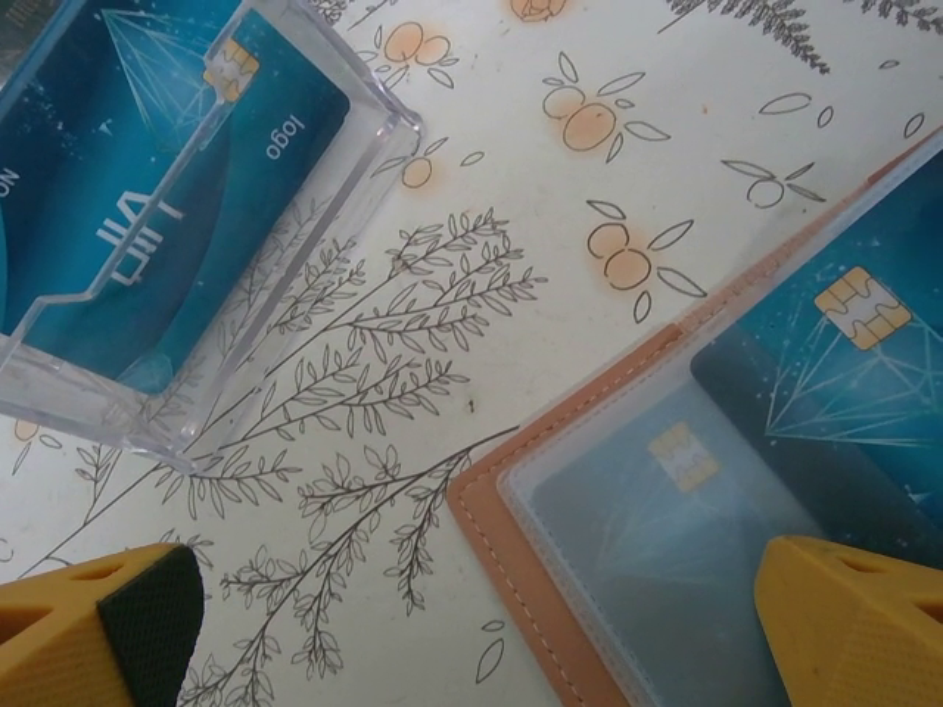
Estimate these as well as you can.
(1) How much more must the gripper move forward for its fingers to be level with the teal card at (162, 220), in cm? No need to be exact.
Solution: Roughly 6 centimeters
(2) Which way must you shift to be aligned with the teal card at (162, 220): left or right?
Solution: Left
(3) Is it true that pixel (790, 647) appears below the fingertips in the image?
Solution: Yes
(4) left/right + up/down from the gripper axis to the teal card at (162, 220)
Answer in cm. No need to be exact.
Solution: Left: 7 centimeters, up: 4 centimeters
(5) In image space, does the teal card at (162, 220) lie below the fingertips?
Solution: No
